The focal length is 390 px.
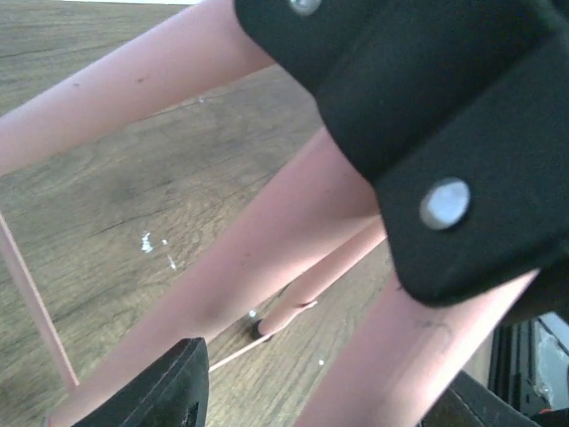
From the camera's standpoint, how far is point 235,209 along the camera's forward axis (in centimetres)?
42.1

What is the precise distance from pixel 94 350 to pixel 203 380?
0.22 metres

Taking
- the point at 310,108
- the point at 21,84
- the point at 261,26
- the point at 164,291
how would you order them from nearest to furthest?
the point at 261,26 → the point at 164,291 → the point at 21,84 → the point at 310,108

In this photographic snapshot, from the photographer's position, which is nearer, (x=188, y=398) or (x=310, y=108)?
(x=188, y=398)

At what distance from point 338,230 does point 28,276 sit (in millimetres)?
160

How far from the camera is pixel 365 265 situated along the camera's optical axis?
50.3 cm

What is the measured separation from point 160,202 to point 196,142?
10.2 centimetres

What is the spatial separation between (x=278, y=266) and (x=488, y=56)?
0.06m

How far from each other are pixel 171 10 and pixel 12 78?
0.944 feet

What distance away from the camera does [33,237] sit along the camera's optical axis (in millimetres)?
286

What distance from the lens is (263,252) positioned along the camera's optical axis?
0.268ft

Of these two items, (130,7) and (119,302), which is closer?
(119,302)

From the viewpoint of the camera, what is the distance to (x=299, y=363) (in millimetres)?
360

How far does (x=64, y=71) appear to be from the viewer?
15.28 inches

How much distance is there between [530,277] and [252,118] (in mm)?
515

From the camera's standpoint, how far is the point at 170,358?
0.257 ft

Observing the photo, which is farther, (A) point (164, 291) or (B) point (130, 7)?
(B) point (130, 7)

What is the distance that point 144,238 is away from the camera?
0.34 m

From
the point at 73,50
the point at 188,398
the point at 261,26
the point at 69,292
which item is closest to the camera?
the point at 261,26

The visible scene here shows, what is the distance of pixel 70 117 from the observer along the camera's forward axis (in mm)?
86

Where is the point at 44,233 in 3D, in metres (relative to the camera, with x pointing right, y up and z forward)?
(-0.178, -0.015, 0.292)

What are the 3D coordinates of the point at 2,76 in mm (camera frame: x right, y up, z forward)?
(-244, 119, 345)

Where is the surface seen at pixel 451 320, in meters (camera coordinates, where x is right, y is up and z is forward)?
(0.019, -0.012, 0.043)
